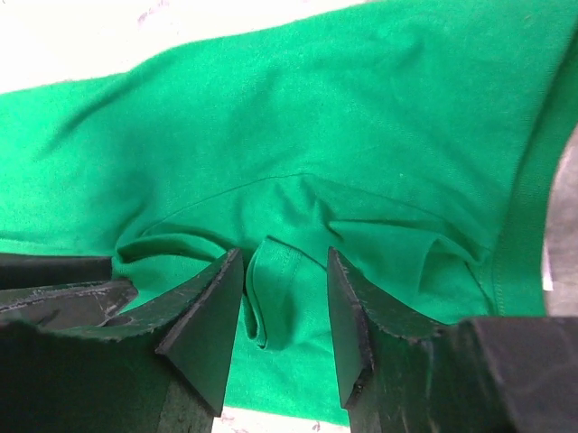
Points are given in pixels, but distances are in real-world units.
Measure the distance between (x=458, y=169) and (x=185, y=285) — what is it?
0.121 meters

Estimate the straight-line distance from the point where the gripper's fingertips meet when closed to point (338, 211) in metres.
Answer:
0.043

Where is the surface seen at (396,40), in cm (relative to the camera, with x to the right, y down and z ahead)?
(4.2, -7.3, 14.6)

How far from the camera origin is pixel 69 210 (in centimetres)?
24.7

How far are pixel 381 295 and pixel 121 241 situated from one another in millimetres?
175

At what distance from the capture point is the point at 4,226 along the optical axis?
0.276 metres

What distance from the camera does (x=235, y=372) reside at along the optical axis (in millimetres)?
231

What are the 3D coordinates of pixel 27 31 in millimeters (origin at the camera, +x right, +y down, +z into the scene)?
(-174, -119, 227)

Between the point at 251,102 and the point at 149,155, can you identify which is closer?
the point at 251,102

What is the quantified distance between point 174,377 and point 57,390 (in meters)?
0.031

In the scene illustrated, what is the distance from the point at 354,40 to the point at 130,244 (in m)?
0.164

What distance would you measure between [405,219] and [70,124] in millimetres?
204

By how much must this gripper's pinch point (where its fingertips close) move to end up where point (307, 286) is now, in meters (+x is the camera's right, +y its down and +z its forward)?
(0.011, 0.019, 0.036)

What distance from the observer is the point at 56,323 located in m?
0.160

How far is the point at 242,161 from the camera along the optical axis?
0.181 metres

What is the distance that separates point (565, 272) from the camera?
0.530 ft

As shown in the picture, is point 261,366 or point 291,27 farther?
point 261,366

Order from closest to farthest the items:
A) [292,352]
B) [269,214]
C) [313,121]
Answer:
1. [313,121]
2. [269,214]
3. [292,352]

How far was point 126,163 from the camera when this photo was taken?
0.208 m

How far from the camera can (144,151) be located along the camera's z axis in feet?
0.650

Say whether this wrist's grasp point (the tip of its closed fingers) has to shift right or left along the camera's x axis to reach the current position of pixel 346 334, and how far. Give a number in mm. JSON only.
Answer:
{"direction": "right", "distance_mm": 18}

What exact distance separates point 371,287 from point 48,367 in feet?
0.258

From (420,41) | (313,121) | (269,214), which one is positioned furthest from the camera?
(269,214)

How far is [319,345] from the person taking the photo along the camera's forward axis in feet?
0.650

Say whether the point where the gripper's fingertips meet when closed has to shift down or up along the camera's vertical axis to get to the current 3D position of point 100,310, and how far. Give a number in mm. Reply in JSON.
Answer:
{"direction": "down", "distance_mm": 29}

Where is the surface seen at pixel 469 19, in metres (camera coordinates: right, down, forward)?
(0.066, -0.075, 0.135)
